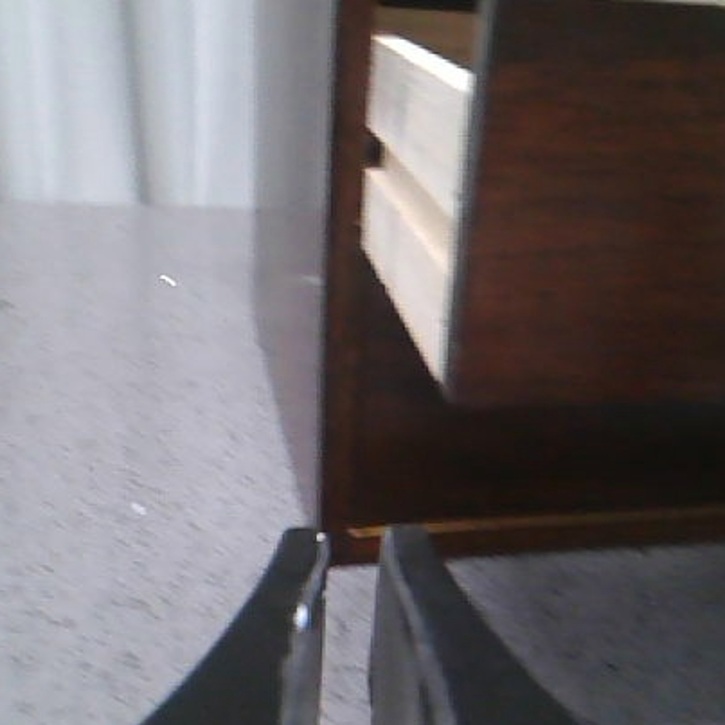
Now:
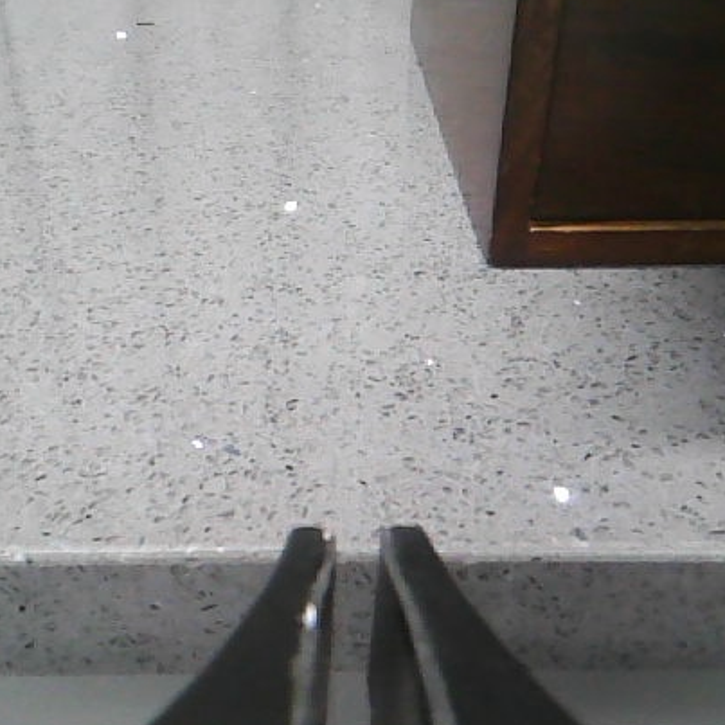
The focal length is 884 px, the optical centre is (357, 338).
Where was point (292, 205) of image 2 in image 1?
[141, 508]
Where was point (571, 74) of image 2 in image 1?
[376, 415]
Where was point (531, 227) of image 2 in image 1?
[351, 530]
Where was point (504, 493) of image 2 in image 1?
out of view
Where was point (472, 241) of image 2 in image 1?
hidden
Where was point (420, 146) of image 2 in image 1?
[260, 435]
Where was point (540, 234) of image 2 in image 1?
[362, 538]
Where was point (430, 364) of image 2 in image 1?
hidden
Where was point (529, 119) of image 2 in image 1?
[346, 449]
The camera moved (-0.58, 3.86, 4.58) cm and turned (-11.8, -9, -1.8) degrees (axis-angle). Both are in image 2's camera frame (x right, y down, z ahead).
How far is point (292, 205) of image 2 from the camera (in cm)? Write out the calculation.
Match in image 1: (141, 508)
Lens distortion: small
With the camera's turn undone = (141, 508) rotated by (11.8, 9, 1.8) degrees = (284, 317)
Parallax in y = 317 - 205 = 112 px
Pixels from centre = 317 - 338 = -21 px
Depth = (focal length × move down - pixels from centre × move ahead) / parallax = (884 × 3.86 - (-21) × 4.58) / 112 = (3412.24 - (-96.18)) / 112 = 3508.42 / 112 = 31.3 cm
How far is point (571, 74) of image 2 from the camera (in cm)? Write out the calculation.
Match in image 1: (376, 415)
Lens distortion: small
With the camera's turn undone = (376, 415) rotated by (11.8, 9, 1.8) degrees = (518, 234)
Parallax in y = 234 - 74 = 160 px
Pixels from centre = 234 - 338 = -104 px
Depth = (focal length × move down - pixels from centre × move ahead) / parallax = (884 × 3.86 - (-104) × 4.58) / 160 = (3412.24 - (-476.32)) / 160 = 3888.56 / 160 = 24.3 cm
